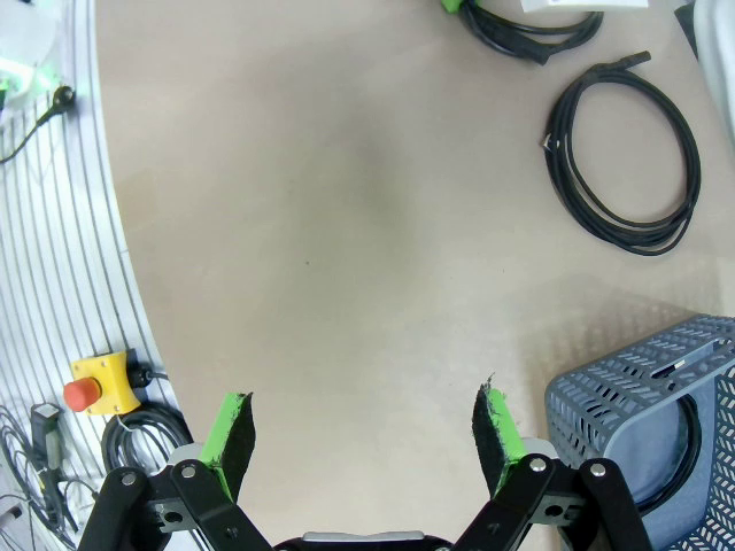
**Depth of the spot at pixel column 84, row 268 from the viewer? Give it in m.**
0.471

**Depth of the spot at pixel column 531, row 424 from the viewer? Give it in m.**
0.323

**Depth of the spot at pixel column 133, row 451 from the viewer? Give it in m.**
0.483

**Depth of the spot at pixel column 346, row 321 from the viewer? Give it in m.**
0.321

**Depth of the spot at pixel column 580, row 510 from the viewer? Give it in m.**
0.081

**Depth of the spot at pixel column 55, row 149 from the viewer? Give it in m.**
0.460

